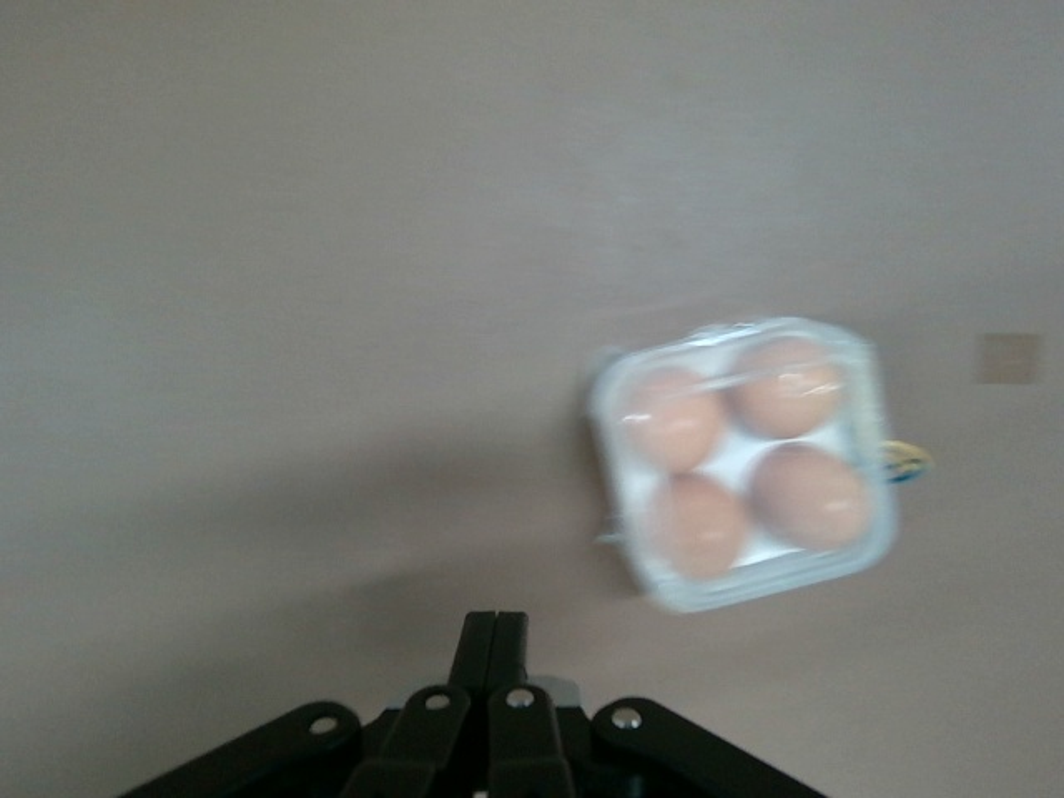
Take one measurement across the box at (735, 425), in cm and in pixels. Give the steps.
True span ≈ 12.2 cm
Edge pixels: (717, 326), (766, 594)
Span in pixels = √((766 − 717)² + (594 − 326)²) = 272 px
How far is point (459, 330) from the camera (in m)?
0.283
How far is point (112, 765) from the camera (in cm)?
29.4
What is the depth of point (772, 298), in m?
0.290
